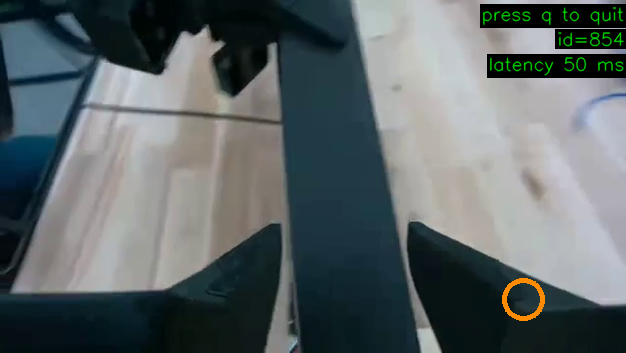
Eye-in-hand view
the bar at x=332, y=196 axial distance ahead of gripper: 3.2cm.
